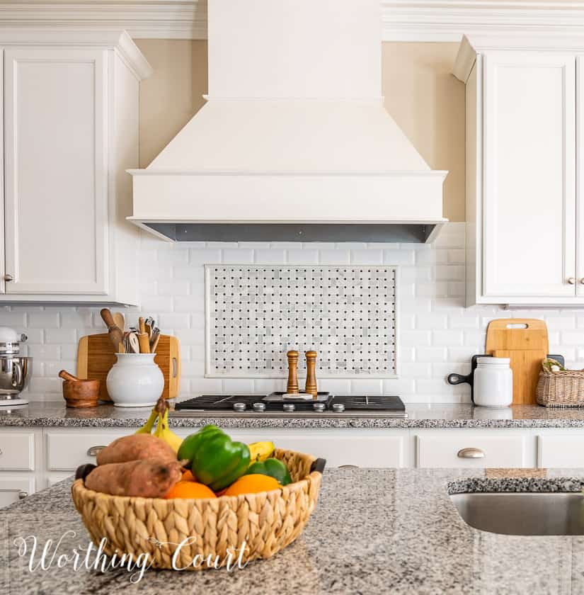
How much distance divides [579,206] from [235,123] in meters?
1.52

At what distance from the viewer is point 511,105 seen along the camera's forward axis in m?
2.89

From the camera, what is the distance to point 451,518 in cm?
113

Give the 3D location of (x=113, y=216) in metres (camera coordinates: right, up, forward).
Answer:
(-0.78, 0.35, 2.90)

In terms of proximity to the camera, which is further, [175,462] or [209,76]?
[209,76]

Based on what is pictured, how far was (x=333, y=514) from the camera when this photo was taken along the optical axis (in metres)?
1.16

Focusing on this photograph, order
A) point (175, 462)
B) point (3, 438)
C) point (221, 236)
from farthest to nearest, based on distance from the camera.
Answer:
point (221, 236), point (3, 438), point (175, 462)

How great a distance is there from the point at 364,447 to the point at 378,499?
1334 millimetres

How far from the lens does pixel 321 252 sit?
127 inches

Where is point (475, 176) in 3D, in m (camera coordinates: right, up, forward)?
(0.82, 0.54, 2.96)

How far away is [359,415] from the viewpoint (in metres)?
2.61

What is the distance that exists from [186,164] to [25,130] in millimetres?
762

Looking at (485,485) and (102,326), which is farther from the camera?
(102,326)

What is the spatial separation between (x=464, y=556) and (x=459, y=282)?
2.40 meters

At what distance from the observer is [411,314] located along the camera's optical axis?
3.23 metres

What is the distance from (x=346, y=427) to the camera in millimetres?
2578

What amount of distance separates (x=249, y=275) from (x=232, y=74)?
932 millimetres

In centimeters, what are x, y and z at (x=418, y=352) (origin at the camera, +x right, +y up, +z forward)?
(61, -27, 322)

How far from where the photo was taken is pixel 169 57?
10.8 ft

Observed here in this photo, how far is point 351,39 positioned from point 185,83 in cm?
87

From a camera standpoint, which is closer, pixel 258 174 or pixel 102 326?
pixel 258 174

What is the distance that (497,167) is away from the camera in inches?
113

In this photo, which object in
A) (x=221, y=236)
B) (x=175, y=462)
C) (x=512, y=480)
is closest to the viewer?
(x=175, y=462)
